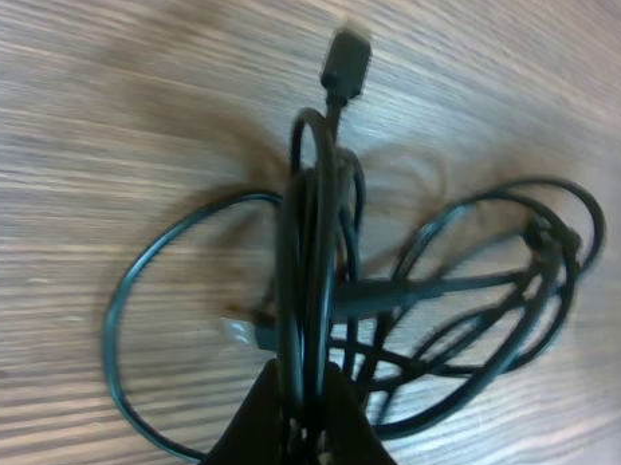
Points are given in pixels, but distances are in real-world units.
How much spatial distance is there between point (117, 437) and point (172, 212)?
7.9 centimetres

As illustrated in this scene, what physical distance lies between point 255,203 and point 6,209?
69 mm

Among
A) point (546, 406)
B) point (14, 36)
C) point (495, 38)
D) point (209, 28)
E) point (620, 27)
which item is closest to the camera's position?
point (14, 36)

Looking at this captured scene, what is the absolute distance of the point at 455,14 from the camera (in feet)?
0.539

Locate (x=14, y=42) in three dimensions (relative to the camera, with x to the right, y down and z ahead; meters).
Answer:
(-0.068, -0.044, 0.098)

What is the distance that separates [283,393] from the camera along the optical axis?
77mm

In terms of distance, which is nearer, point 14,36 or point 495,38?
point 14,36

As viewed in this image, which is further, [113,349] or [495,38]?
[495,38]

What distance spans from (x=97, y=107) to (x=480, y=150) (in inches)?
6.16

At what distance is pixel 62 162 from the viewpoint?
0.111 metres

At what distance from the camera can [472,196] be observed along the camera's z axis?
0.663 feet

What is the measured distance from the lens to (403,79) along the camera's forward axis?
16.0 centimetres

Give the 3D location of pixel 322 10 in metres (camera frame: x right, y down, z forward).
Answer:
(0.004, -0.070, 0.136)

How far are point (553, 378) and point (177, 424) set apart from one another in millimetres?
277

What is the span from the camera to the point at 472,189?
201 millimetres

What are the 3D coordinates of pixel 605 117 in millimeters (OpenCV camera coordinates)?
(166, -65, 244)

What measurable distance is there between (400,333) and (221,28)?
0.506 feet

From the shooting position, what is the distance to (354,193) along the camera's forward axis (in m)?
0.165

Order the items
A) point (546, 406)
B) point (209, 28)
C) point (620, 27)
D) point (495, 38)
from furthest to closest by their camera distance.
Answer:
point (546, 406), point (620, 27), point (495, 38), point (209, 28)

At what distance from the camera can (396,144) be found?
0.168 meters

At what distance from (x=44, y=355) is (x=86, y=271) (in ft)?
0.090

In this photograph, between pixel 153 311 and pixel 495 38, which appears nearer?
pixel 153 311

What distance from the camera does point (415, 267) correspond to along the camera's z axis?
0.648 ft
